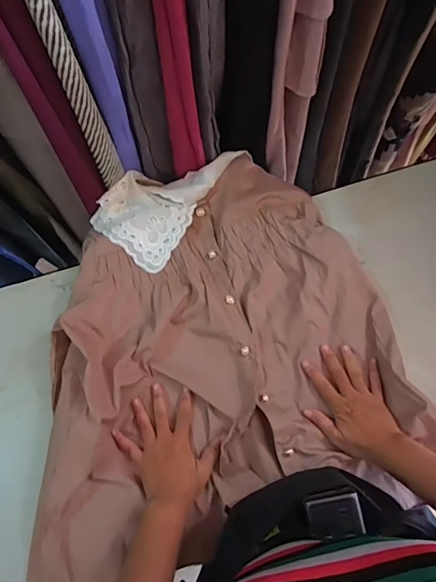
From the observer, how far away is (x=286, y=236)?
0.608 meters

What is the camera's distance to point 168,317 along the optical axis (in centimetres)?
58.7

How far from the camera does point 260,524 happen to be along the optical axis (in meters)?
0.406

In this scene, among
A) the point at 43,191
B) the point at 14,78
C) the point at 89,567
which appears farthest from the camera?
the point at 43,191

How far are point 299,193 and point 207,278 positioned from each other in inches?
7.53

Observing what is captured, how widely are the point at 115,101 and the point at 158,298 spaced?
10.02 inches

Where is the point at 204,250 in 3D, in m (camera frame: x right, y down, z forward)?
(-0.020, -0.060, 0.636)

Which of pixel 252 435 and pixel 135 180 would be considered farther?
pixel 135 180

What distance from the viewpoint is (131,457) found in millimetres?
533

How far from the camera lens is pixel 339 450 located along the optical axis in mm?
521

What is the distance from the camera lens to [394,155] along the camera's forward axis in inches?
30.91

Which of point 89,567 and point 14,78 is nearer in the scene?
point 14,78

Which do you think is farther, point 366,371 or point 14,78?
point 366,371

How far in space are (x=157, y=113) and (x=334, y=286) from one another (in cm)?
33.2

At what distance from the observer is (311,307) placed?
22.60 inches

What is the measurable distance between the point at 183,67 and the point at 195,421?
0.438 m

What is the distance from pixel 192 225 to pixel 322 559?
0.478 m

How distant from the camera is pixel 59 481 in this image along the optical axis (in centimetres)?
49.2

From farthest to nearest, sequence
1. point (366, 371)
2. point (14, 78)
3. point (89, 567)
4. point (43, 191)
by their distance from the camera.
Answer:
1. point (43, 191)
2. point (366, 371)
3. point (89, 567)
4. point (14, 78)

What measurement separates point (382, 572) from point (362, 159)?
2.164 ft

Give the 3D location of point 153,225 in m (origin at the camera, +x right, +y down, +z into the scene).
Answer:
(-0.096, -0.097, 0.626)

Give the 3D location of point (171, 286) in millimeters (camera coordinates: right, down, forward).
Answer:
(-68, -5, 605)

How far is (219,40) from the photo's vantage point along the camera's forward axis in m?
0.493
